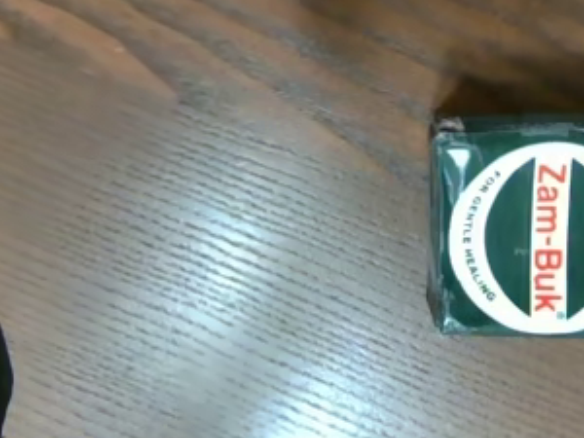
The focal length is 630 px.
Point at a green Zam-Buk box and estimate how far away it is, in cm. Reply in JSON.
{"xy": [547, 183], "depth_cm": 17.2}
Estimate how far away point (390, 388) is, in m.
0.216
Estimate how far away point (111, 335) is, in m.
0.225
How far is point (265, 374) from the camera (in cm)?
22.1
